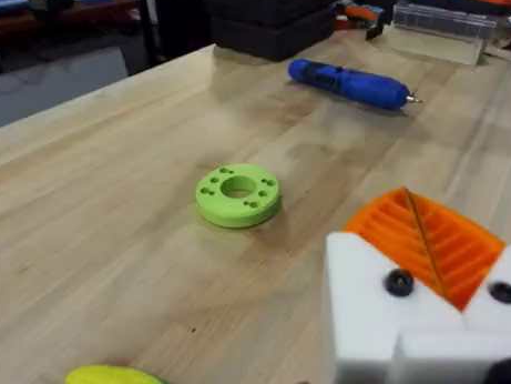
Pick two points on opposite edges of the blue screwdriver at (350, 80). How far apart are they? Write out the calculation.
Real size ≈ 4.4 cm
Edge pixels: (346, 98), (353, 70)
Size in pixels = √((353 - 346)² + (98 - 70)²) = 29 px
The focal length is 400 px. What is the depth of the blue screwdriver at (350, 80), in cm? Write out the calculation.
Distance from the camera = focal length × real size / size in pixels = 400 × 4.4 / 29 = 60.7 cm
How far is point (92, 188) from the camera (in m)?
0.451
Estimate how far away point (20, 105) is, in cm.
137.9
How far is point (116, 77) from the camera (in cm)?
157.5
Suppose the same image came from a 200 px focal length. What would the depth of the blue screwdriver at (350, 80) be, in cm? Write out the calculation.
Distance from the camera = focal length × real size / size in pixels = 200 × 4.4 / 29 = 30.3 cm
